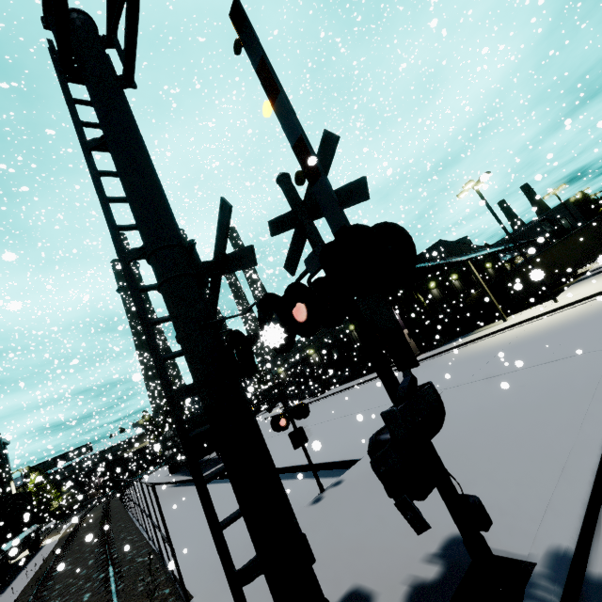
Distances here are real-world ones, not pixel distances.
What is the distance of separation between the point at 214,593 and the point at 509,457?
552cm

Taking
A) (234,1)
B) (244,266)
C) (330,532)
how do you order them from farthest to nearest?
(330,532) → (234,1) → (244,266)

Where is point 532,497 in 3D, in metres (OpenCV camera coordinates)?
(2.97, 2.52, 3.86)

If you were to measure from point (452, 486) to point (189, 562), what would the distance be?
7.57m

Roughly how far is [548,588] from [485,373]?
1059 cm

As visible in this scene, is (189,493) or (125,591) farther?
(189,493)

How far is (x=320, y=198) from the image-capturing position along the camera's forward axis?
3621 mm

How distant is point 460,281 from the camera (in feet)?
112

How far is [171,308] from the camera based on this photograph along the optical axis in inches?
132

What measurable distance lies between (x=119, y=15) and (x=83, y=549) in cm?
2015

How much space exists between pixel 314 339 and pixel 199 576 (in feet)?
111

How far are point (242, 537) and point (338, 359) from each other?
30171 mm

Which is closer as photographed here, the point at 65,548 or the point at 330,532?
the point at 330,532

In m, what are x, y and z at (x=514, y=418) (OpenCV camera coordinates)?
(4.47, 2.46, 6.32)

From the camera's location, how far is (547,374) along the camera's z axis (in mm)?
7816

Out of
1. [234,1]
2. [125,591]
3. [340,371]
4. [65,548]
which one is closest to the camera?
[234,1]

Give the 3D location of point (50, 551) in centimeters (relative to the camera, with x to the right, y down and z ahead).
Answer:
(-1573, 1573, 1889)

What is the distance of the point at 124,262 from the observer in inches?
149

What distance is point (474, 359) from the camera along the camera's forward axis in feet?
51.2

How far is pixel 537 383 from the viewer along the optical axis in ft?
24.9

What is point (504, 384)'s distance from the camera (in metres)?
5.41

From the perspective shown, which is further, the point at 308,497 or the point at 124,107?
the point at 308,497

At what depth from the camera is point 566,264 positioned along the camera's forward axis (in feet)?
82.6
